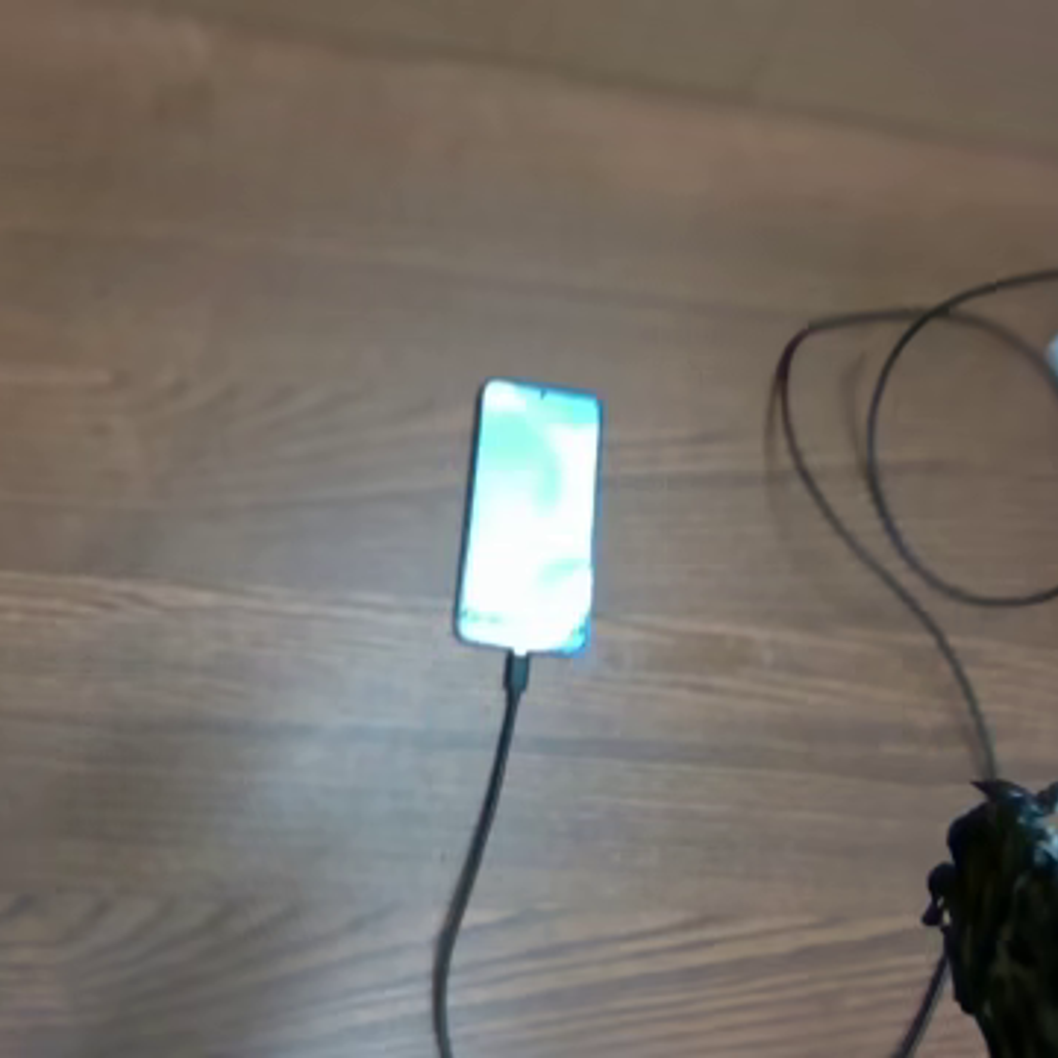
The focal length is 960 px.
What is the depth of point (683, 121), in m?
0.659
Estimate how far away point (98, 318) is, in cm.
55.0
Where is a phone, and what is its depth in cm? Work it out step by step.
Location: (527, 571)
Endpoints: (520, 651), (540, 387)
Span in pixels = √((540 - 520)² + (651 - 387)²) = 265 px
Actual span ≈ 15.9 cm
Depth = focal length · actual span / span in pixels = 960 · 15.9 / 265 = 57.6 cm
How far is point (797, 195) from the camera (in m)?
0.659
